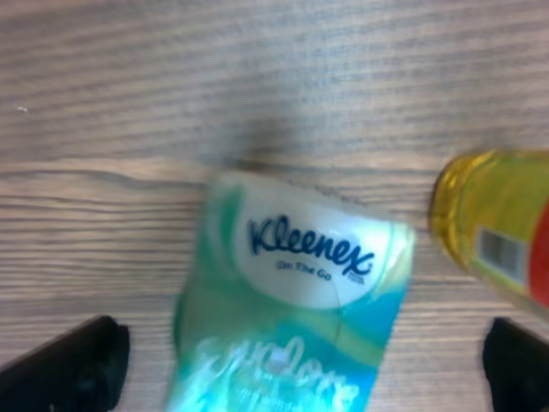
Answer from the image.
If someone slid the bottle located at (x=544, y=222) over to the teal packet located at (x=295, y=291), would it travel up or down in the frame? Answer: down
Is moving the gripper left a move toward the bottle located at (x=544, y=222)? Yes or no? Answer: no
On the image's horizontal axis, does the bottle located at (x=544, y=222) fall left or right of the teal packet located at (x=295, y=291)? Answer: right
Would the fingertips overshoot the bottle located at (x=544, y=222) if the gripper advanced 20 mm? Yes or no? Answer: no
